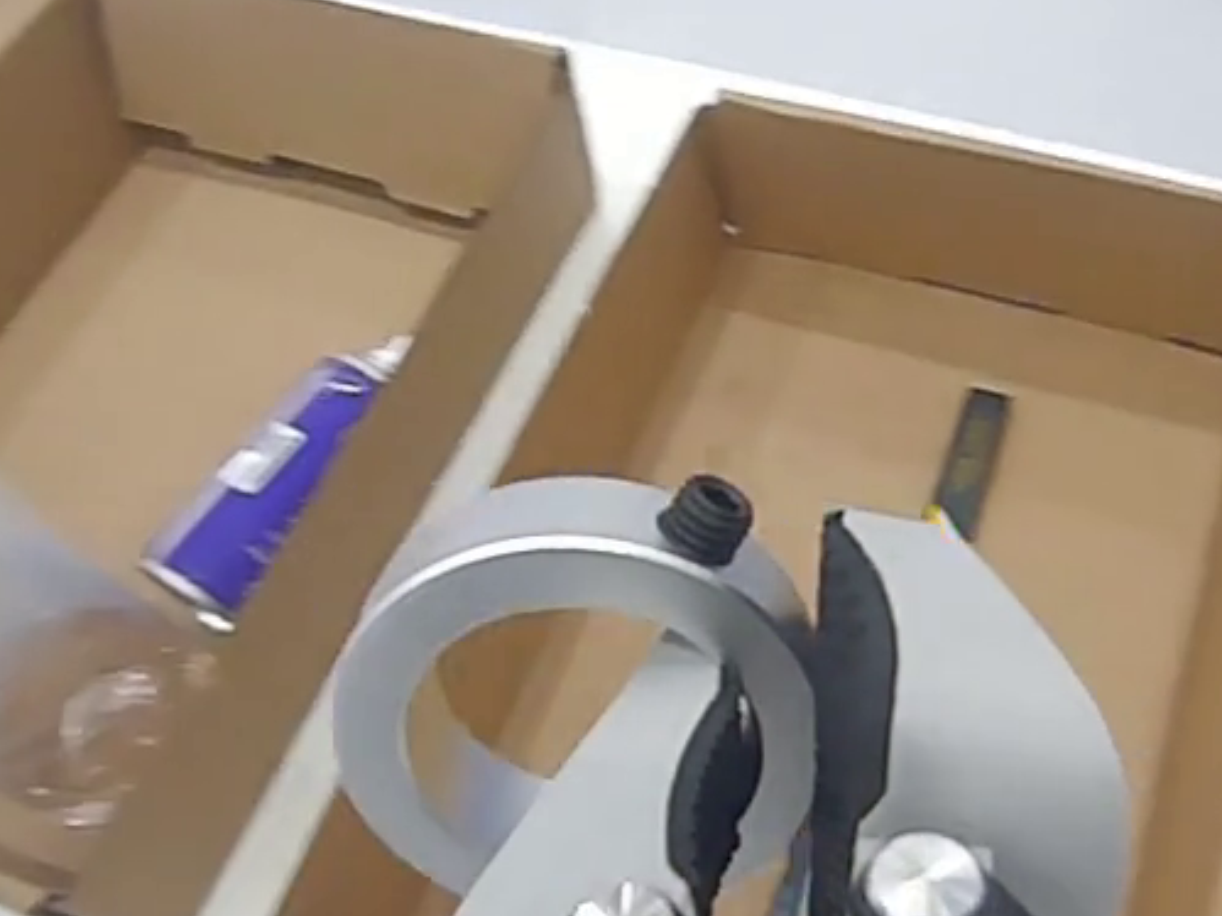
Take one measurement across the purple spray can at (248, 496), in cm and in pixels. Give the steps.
Actual size ≈ 9.0 cm
Edge pixels: (185, 600), (335, 358)
Size in pixels = √((335 - 185)² + (600 - 358)²) = 285 px
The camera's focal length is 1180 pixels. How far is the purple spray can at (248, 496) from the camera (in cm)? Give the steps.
Distance = focal length × actual size / size in pixels = 1180 × 9.0 / 285 = 37.3 cm
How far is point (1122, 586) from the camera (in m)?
0.38
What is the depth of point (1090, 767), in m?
0.10
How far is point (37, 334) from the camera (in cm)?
44.8
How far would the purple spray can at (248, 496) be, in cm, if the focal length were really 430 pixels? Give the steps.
Distance = focal length × actual size / size in pixels = 430 × 9.0 / 285 = 13.6 cm
